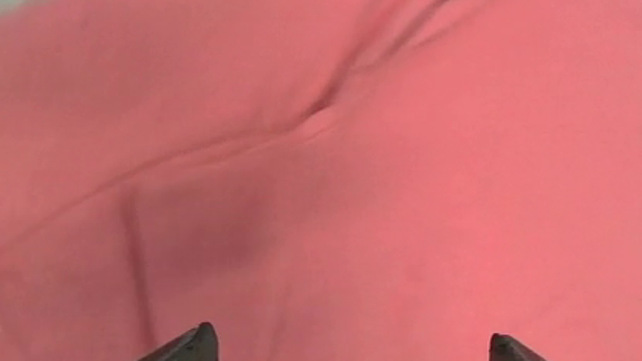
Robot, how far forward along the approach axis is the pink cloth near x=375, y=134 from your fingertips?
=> 17.8 cm
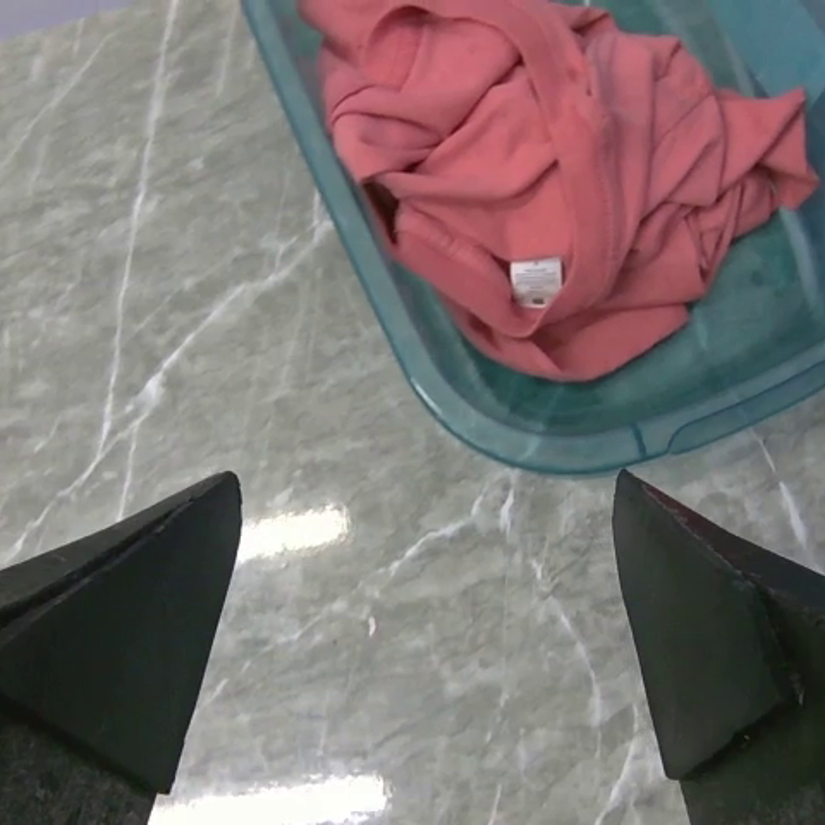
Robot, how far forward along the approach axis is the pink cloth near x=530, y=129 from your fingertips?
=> 22.2 cm
